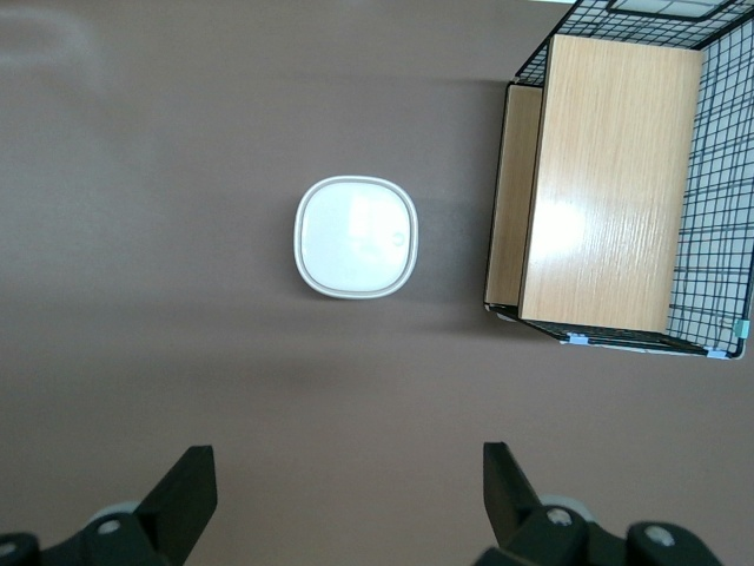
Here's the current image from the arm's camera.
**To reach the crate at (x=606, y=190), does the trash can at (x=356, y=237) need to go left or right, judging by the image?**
right

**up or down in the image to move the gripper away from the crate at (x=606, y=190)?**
down

